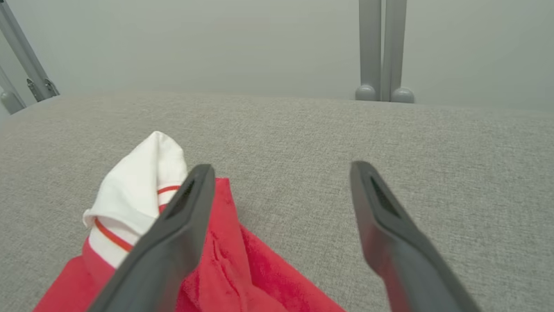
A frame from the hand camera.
(1) Distance to the spot at (337, 97) exceeds distance to the spot at (483, 8) by how much? (in millimeters) Leave out the unit.
Solution: 201
(2) Kindly provide the distance between the spot at (523, 231) and the spot at (483, 8). (in millimeters) Leave out the unit.
Solution: 434
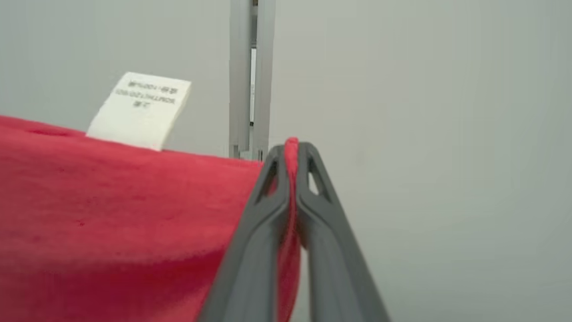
(3) Kindly provide the distance between the spot at (197, 132) and the spot at (283, 104). (in millimeters) Leave out the unit.
Solution: 186
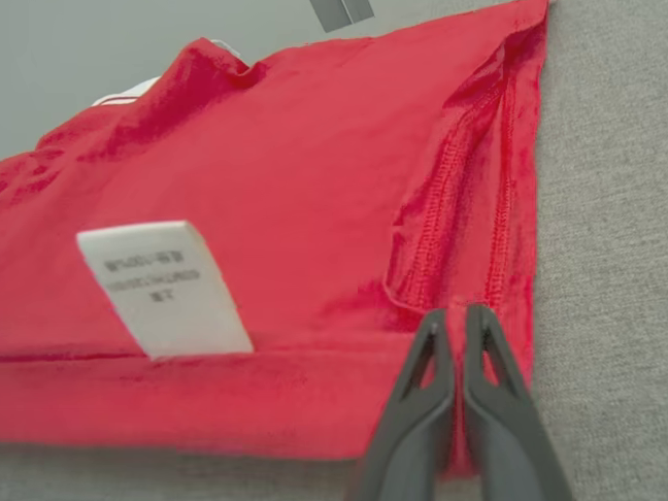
(4) Kindly provide the distance between the label at (165, 290) and the spot at (487, 35). (in millimeters) Leave out the unit.
Solution: 207
